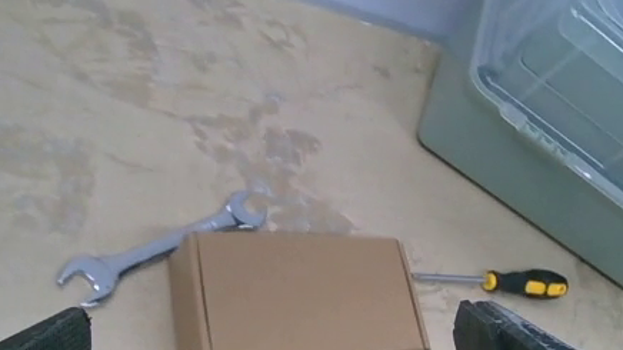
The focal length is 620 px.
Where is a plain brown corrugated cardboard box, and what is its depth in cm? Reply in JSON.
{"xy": [295, 305], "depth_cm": 42.5}
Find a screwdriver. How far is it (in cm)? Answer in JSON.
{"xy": [535, 283], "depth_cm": 60.9}
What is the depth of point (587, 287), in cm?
69.1
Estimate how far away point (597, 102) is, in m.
0.54
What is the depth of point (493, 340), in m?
0.14
